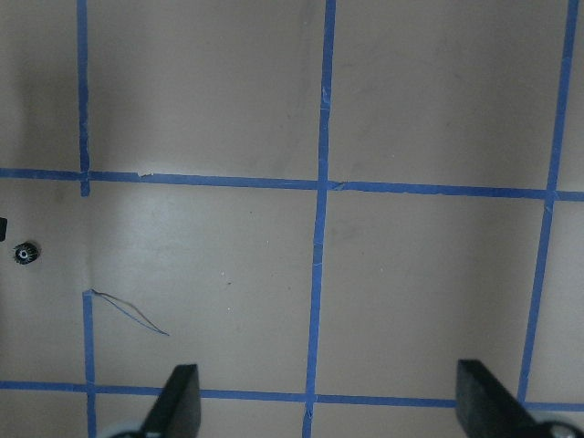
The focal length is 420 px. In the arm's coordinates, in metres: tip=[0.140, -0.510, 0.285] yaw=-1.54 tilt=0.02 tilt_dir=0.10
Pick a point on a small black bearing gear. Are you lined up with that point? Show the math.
Small black bearing gear: at (25, 251)
Going straight down, the gripper lands at: (306, 249)
Gap right in the picture ~ -0.296 m
Gap up in the picture ~ 0.006 m
Picture right, in the arm's axes = (cos(yaw), sin(yaw)) = (cos(-1.54), sin(-1.54)) = (0.031, -1.000)
Picture up, in the arm's axes = (-sin(yaw), cos(yaw)) = (1.000, 0.031)
Move = gap right * picture right + gap up * picture up = -0.296 * (0.031, -1.000) + 0.006 * (1.000, 0.031) = (-0.003, 0.296) m
Goal = tip + move = (0.140, -0.510) + (-0.003, 0.296) = (0.137, -0.214) m
Distance to move = sqrt((-0.003)**2 + 0.296**2) = 0.296 m
Lined up (within 0.02 m)? 0.296 >= 0.02, so no
